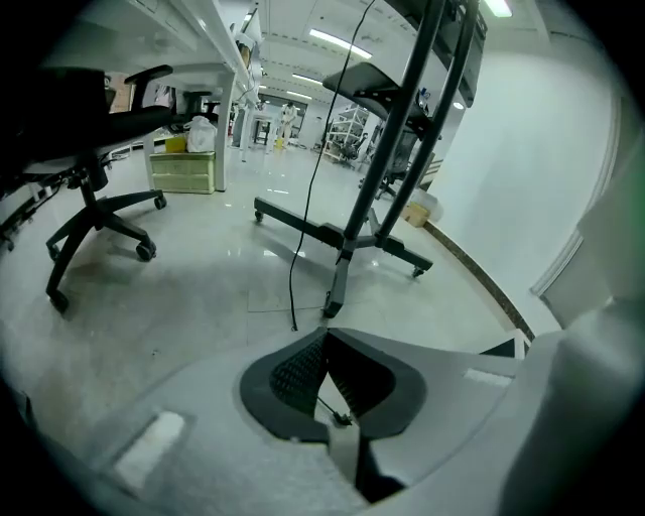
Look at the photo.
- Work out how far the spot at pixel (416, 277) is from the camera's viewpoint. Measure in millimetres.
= 681
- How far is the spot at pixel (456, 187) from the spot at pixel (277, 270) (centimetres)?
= 172.1
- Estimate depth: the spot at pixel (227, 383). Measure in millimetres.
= 206
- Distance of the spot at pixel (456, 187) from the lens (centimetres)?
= 112.5
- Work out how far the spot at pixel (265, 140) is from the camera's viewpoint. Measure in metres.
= 3.398
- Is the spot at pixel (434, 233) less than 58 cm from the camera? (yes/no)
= No
